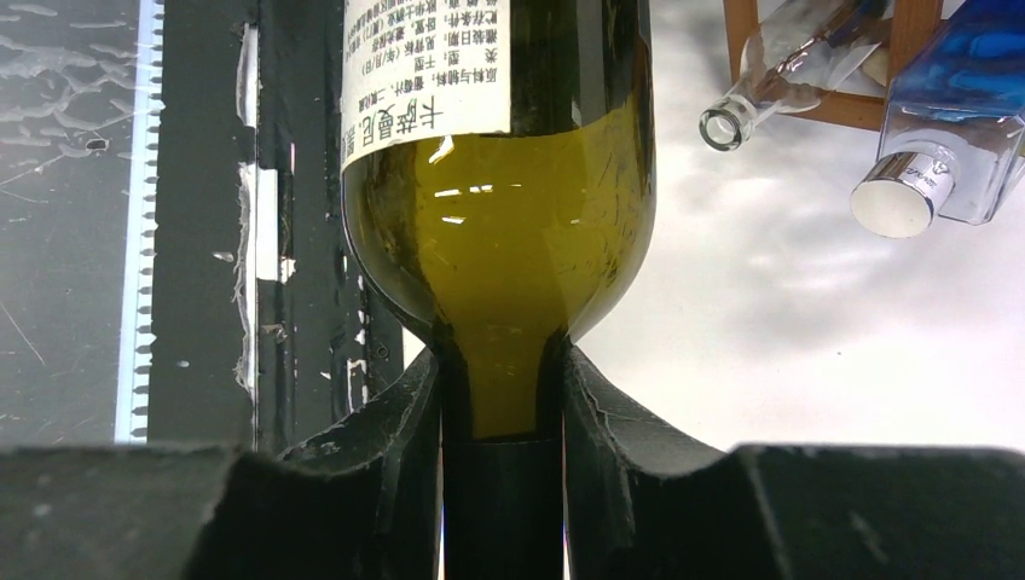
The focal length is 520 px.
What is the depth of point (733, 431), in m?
0.345
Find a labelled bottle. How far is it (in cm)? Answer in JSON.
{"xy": [499, 126], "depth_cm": 9.4}
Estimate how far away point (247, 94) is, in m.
0.322
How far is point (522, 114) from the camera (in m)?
0.095
